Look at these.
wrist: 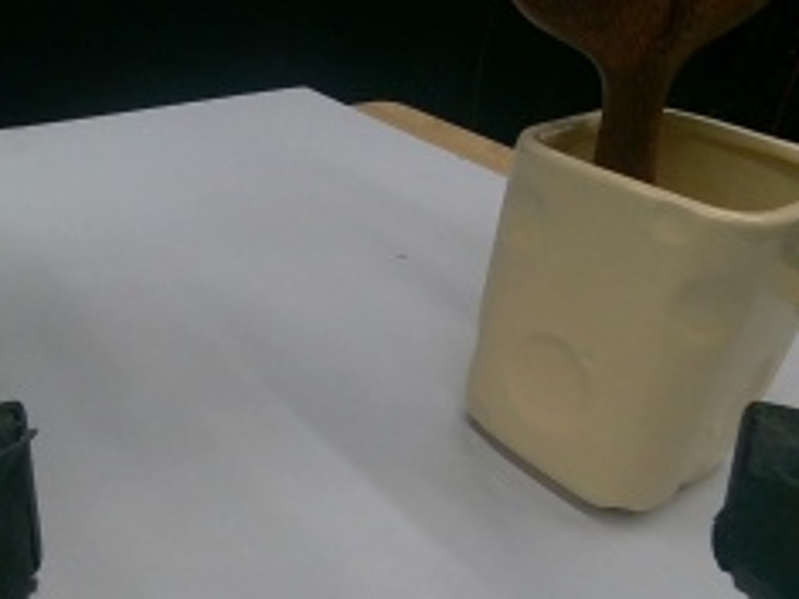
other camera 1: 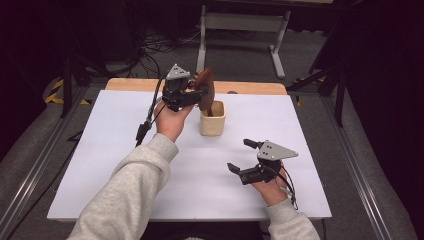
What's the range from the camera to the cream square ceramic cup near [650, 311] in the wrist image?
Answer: about 200 millimeters
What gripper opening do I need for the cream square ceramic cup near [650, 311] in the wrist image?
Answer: about 98 millimeters
